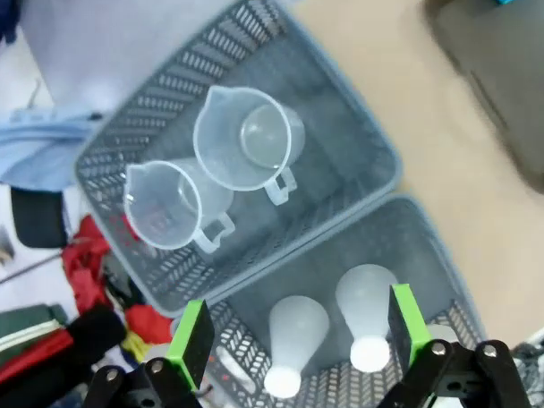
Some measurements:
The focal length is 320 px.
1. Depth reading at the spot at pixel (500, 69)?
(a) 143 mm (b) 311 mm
b
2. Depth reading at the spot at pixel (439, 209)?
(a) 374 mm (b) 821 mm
a
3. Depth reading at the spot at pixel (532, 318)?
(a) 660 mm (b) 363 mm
b
